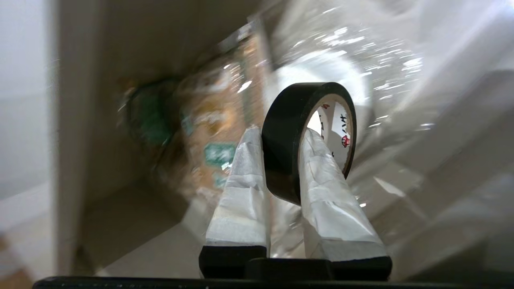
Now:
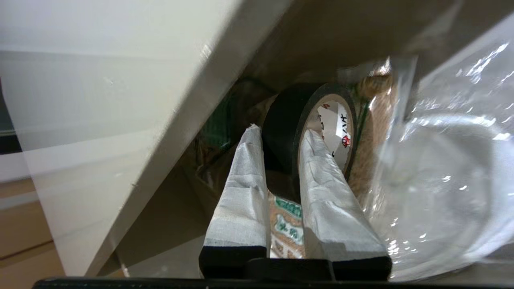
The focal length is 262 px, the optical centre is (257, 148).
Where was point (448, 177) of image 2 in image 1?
hidden
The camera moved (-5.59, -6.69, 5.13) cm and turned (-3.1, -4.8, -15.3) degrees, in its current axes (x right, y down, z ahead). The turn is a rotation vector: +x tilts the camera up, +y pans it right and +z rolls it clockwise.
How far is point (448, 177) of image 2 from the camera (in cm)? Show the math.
Same point in image 1: hidden, so can't triangulate
Depth by eye ~ 22.2 cm
